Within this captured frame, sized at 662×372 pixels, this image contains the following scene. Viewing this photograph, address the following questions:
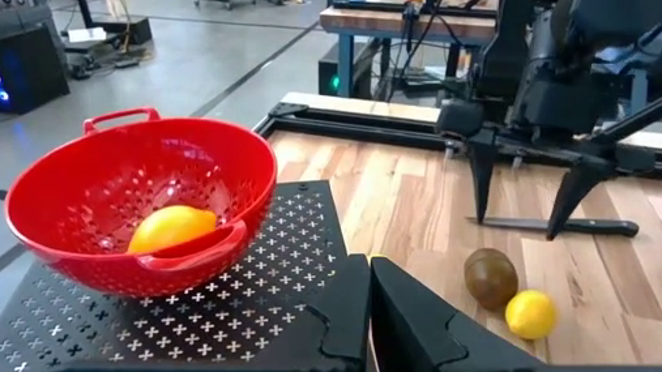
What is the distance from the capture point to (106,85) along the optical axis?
3512 mm

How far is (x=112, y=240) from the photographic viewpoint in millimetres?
285

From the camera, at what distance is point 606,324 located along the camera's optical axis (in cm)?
41.4

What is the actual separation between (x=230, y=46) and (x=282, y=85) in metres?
1.324

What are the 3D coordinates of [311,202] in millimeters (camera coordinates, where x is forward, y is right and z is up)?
(355, -16, -15)

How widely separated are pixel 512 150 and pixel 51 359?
652 millimetres

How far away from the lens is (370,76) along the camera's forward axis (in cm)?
242.8

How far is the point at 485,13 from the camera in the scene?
1714 millimetres

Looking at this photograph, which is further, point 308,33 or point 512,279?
point 308,33

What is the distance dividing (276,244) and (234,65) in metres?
3.866

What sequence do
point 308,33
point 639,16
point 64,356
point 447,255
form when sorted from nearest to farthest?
point 64,356, point 639,16, point 447,255, point 308,33

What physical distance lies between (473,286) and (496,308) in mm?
33

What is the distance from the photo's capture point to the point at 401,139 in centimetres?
74.1

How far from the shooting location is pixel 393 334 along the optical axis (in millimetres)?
79

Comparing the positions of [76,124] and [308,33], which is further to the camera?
[308,33]

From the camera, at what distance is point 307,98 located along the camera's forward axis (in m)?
0.943

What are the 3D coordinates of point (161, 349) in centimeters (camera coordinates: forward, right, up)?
(23.2, -9.5, -9.1)

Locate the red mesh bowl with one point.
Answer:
(56, 218)
